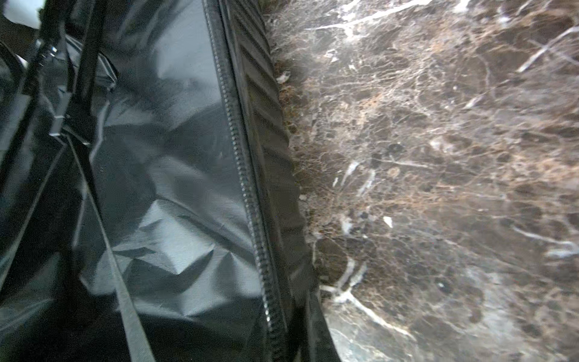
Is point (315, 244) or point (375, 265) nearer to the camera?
point (375, 265)

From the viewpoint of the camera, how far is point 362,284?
14.8 cm

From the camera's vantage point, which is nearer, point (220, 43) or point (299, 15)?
point (220, 43)

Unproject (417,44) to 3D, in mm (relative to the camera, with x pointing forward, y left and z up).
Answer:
(178, -115, 115)

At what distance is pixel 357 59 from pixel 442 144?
0.107 metres

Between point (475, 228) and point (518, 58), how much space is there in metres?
0.121

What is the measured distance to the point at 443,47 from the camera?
0.554ft

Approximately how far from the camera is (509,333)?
11.5 centimetres

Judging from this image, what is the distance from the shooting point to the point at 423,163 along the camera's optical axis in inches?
6.01

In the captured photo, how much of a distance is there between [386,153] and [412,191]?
34 millimetres

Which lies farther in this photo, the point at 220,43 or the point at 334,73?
the point at 334,73

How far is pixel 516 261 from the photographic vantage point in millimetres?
121

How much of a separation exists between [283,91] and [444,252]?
0.194 meters

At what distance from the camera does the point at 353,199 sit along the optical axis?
6.52 inches

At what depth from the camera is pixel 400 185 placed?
15.5cm

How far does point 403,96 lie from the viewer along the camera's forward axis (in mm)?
171

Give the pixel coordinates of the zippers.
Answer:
[247,188]

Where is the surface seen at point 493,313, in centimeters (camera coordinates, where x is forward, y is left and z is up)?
(11.9, -12.2, -7.1)
